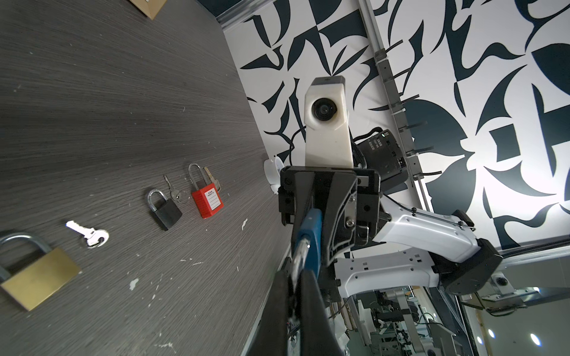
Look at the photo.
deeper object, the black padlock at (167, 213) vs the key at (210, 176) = key
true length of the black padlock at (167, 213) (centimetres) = 5.2
